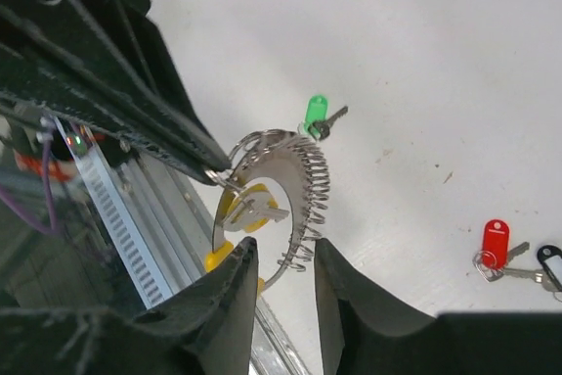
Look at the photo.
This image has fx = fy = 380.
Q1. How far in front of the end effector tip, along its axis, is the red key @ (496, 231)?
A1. 13 cm

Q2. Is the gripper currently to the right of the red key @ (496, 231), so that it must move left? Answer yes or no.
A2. no

